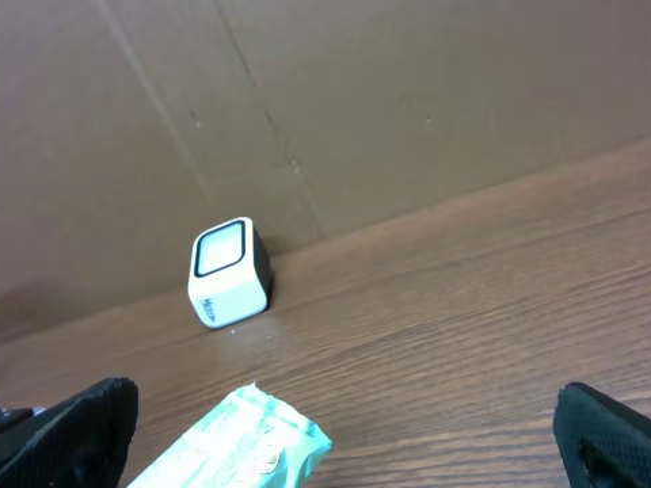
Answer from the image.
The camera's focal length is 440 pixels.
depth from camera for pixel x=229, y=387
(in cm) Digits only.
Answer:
43.7
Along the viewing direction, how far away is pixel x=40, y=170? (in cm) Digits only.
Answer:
69.0
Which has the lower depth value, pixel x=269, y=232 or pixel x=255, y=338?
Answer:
pixel x=255, y=338
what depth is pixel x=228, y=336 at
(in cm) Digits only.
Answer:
52.6
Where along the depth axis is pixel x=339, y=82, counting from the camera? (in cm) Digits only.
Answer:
55.1
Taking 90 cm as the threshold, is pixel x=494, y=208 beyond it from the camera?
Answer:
No.
